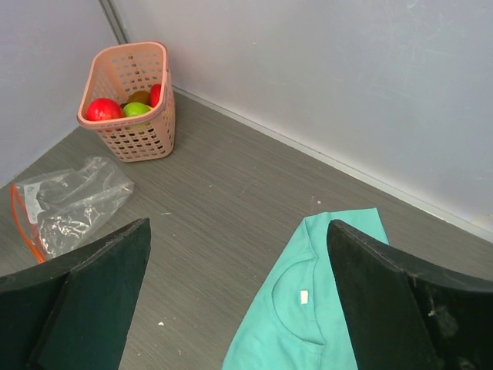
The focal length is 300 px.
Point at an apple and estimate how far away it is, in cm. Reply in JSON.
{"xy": [103, 109], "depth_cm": 66.7}
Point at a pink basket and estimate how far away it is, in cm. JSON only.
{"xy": [124, 69], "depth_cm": 83.5}
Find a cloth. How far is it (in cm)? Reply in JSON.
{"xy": [293, 327], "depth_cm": 55.9}
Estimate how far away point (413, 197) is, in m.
0.69
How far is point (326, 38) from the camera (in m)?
0.55
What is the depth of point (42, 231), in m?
0.67
